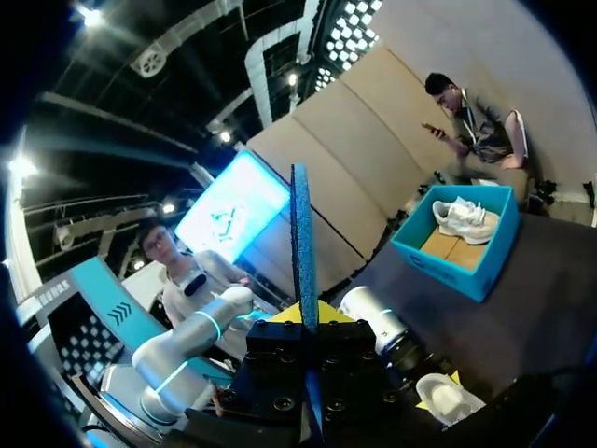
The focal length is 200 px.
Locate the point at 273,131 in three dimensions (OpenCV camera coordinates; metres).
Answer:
(-0.396, -1.016, 1.826)

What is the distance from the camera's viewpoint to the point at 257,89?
159.13 inches

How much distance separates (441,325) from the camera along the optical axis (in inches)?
16.03

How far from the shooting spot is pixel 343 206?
2.08 meters

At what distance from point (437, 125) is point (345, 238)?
194.3 centimetres

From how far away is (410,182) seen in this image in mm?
2291

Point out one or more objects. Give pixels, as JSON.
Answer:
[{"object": "insole", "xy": [300, 234]}]

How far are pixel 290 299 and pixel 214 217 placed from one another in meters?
1.35

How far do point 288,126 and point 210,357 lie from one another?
315.3cm

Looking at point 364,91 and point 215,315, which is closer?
point 215,315

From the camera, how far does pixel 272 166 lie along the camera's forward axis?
5.863 feet

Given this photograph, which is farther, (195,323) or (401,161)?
(401,161)

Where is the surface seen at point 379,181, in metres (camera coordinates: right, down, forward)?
(0.808, -0.578, 2.228)

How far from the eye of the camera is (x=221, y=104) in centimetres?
404.3

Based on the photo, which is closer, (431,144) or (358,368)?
(358,368)

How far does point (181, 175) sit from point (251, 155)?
14.673 feet

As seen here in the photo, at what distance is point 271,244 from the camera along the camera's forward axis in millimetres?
2085

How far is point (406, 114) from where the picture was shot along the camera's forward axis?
195.7 centimetres
